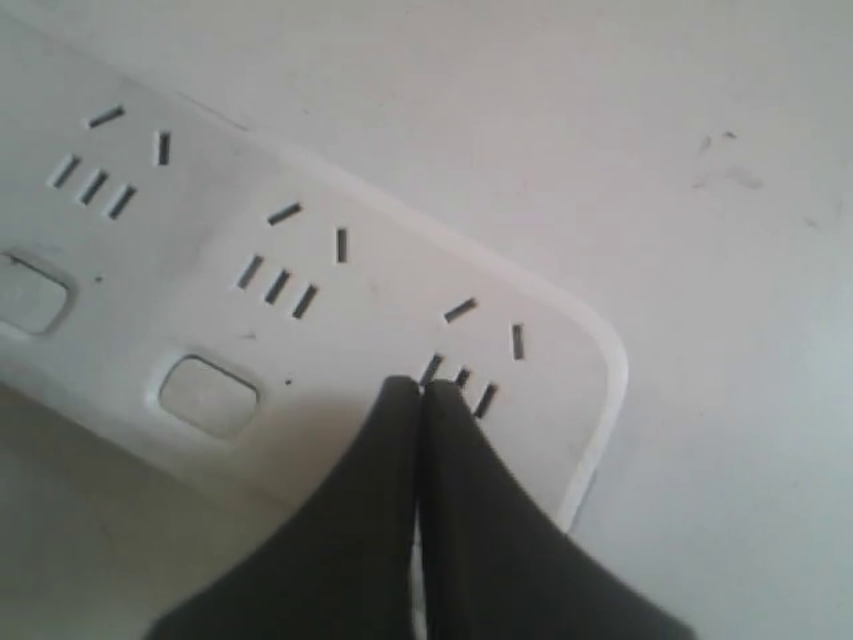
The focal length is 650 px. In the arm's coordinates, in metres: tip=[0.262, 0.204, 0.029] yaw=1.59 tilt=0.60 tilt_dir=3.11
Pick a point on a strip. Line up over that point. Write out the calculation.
Strip: pixel (268, 255)
Spot straight below the gripper: (416, 459)
Error right in the image ~ -0.032 m
Error up in the image ~ 0.041 m
Image right, in the arm's axes = (cos(yaw), sin(yaw)) = (cos(1.59), sin(1.59)) = (-0.019, 1.000)
Image up, in the arm's axes = (-sin(yaw), cos(yaw)) = (-1.000, -0.019)
Move = error right * image right + error up * image up = -0.032 * (-0.019, 1.000) + 0.041 * (-1.000, -0.019) = (-0.040, -0.033) m
New position = tip + move = (0.262, 0.204) + (-0.040, -0.033) = (0.222, 0.171) m
Distance to move = sqrt((-0.040)**2 + (-0.033)**2) = 0.052 m
Lined up already (within 0.02 m)? 0.052 >= 0.02, so no
